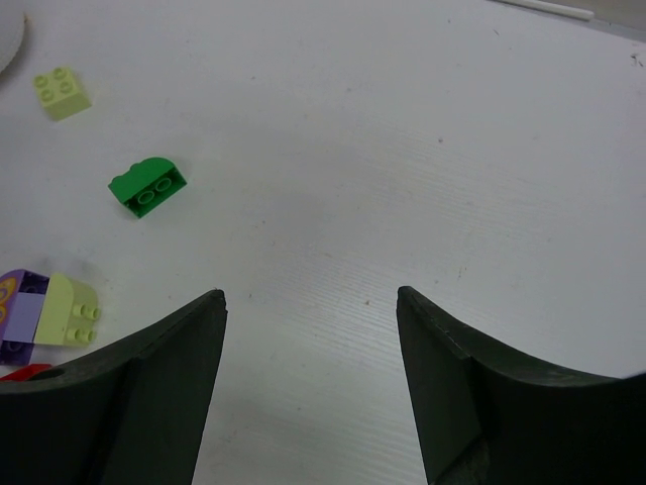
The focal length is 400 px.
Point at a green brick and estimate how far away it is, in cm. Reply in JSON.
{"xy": [153, 179], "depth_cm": 29.1}
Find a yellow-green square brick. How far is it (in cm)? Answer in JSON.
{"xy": [62, 93], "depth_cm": 32.7}
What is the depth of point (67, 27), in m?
0.371
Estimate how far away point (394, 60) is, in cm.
36.5
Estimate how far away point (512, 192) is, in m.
0.326
